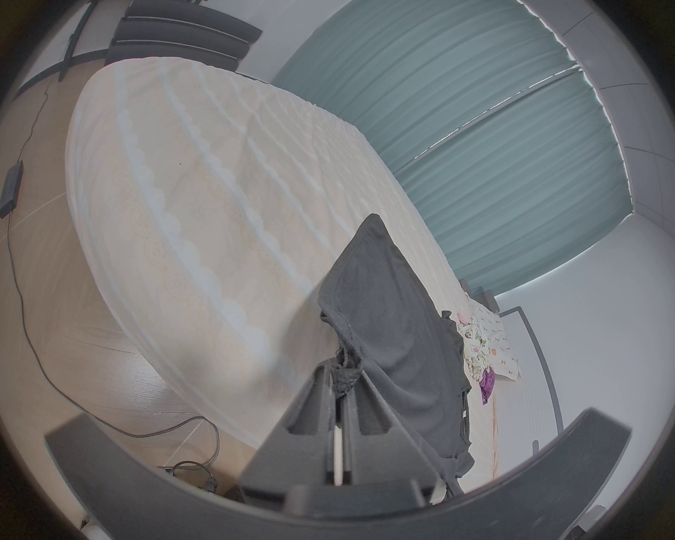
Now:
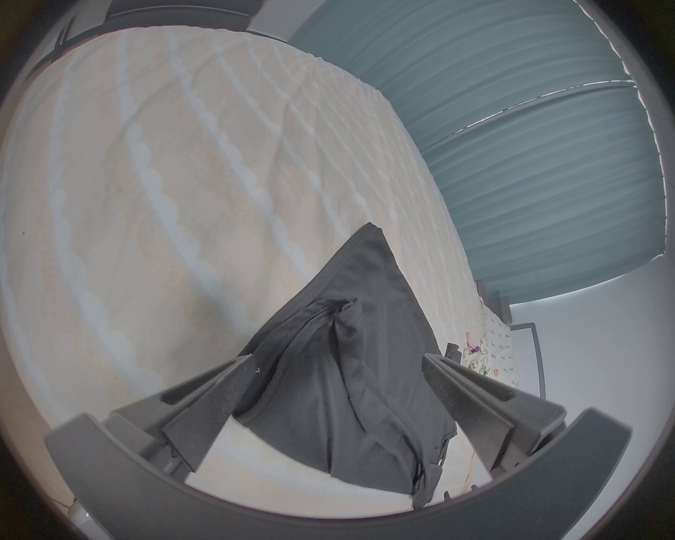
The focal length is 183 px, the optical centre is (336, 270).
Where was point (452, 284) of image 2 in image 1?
[436, 271]
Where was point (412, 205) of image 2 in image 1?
[394, 210]
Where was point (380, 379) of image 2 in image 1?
[401, 304]
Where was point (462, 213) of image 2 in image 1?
[435, 222]
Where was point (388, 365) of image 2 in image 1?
[403, 298]
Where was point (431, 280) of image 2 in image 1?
[418, 261]
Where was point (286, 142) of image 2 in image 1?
[320, 165]
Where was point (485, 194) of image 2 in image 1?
[453, 202]
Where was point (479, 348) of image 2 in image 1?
[471, 323]
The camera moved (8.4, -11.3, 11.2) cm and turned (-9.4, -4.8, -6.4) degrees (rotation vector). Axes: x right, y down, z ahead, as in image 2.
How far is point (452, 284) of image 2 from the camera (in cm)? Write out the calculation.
In image 1: (436, 271)
Lens distortion: too large to triangulate
Depth ≈ 60.1 cm
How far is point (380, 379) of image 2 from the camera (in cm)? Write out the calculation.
In image 1: (401, 304)
Lens distortion: too large to triangulate
Depth ≈ 20.6 cm
